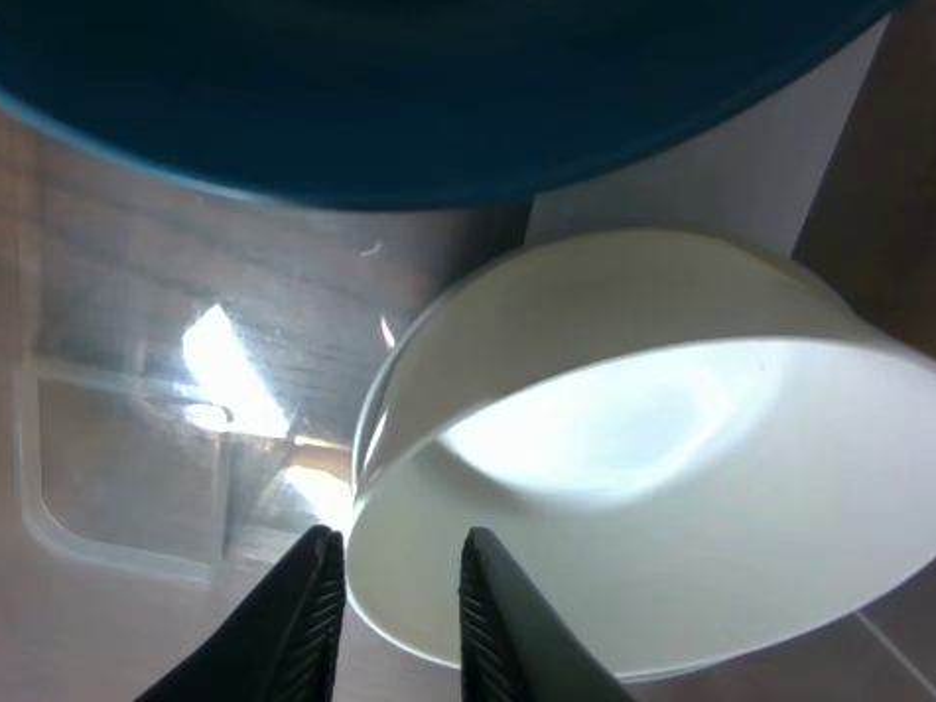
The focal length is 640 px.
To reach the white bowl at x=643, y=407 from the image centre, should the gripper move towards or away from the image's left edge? Away from.
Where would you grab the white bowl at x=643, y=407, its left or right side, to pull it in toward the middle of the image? Left.
